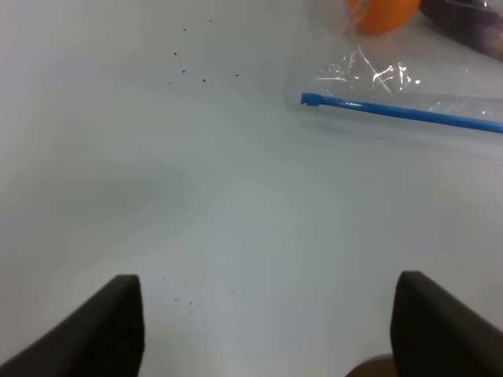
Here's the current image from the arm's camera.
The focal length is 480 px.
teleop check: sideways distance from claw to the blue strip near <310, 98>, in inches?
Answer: From here, 2.1 in right.
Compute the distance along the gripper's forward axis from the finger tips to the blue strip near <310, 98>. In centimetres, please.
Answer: Still 37.4 cm.
